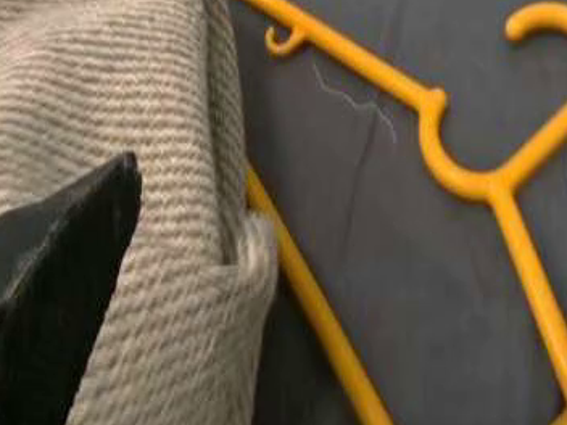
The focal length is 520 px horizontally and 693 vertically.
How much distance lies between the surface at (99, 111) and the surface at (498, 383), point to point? 7.7 inches
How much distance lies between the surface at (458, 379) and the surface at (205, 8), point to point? 6.9 inches
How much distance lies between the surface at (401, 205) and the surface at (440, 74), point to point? 3.2 inches
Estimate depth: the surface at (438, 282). 10.4 inches
